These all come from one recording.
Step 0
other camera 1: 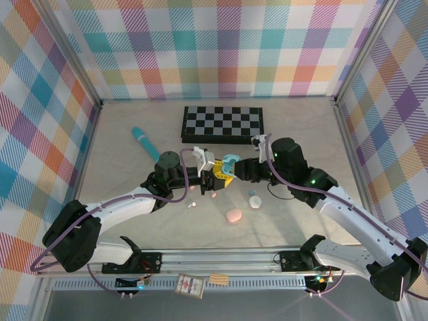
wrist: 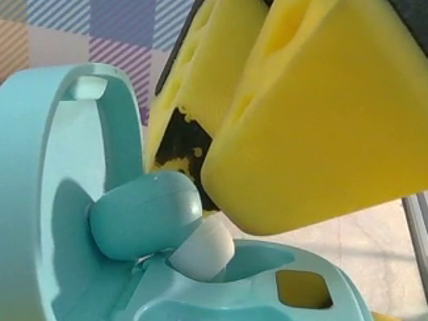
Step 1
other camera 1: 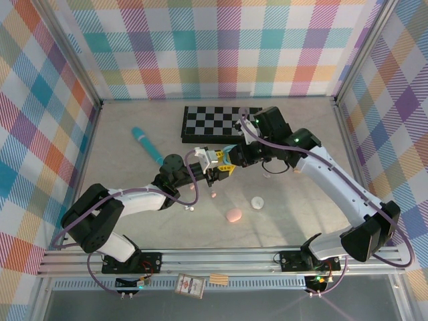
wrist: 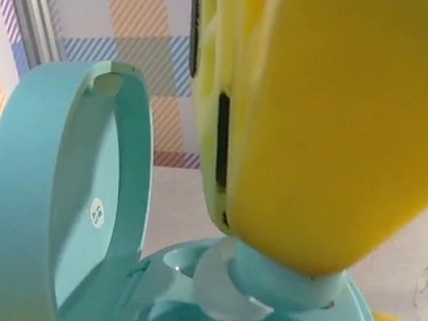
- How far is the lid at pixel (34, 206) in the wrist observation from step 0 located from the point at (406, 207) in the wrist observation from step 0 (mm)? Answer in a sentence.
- The distance is about 584 millimeters.
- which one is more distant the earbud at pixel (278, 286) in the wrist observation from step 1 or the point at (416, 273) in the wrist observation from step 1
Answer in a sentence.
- My answer is the point at (416, 273) in the wrist observation from step 1.
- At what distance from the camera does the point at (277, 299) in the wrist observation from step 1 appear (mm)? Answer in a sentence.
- I'd estimate 69 millimeters.
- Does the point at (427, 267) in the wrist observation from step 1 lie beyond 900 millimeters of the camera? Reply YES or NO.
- NO.
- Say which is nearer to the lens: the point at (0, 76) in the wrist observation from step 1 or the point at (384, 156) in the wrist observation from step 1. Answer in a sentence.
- The point at (384, 156) in the wrist observation from step 1 is closer.
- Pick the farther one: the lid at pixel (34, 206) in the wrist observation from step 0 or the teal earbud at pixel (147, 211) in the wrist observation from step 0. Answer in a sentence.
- My answer is the teal earbud.
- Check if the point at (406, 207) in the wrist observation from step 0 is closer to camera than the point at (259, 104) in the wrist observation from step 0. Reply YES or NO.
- NO.
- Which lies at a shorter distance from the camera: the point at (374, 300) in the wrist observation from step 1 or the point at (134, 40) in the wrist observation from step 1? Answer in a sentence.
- That would be the point at (374, 300) in the wrist observation from step 1.
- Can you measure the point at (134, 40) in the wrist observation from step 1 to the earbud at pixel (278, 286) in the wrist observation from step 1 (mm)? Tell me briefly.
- Best guess: 706 millimeters.
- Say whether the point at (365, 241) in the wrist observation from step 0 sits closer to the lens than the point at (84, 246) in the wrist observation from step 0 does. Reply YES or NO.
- NO.
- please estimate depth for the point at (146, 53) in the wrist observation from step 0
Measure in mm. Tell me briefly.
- Depth: 697 millimeters.
